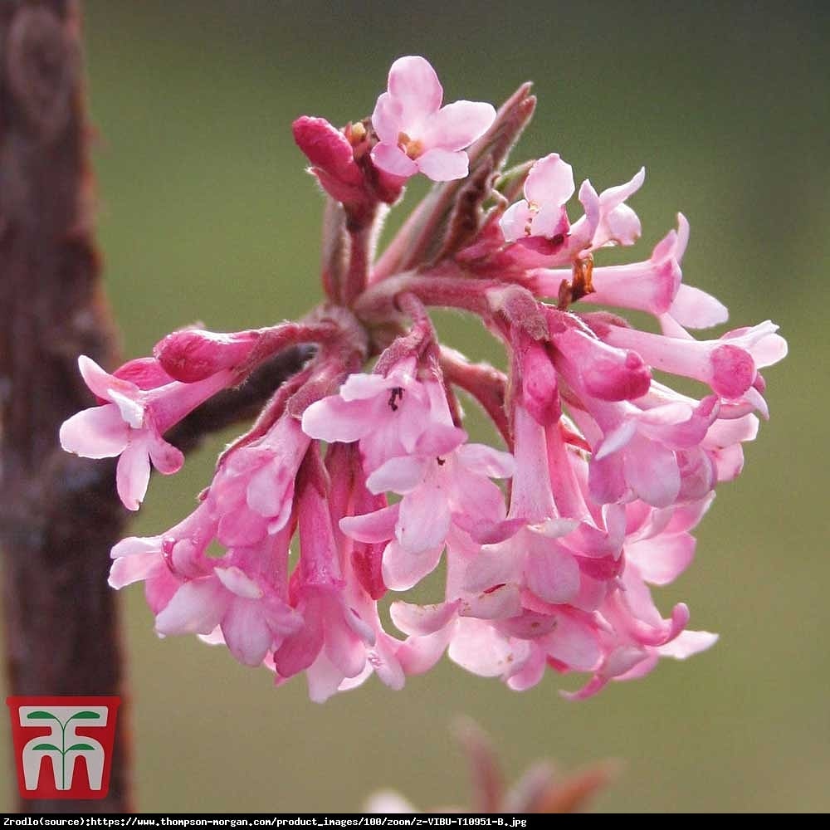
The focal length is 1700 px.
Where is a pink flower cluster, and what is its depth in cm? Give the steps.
Position in the image: (409, 441)
Edges: (150, 600), (688, 286)
Span in pixels = √((688 - 150)² + (600 - 286)²) = 623 px
Actual span ≈ 5.1 cm
Depth = focal length · actual span / span in pixels = 1700 · 5.1 / 623 = 13.9 cm
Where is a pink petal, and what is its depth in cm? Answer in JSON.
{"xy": [485, 649], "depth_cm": 14.8}
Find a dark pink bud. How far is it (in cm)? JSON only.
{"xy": [202, 353], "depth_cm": 13.9}
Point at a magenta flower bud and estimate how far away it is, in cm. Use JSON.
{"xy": [330, 159], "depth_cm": 14.2}
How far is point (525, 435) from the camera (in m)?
0.139
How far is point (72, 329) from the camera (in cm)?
18.1
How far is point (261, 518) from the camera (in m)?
0.134
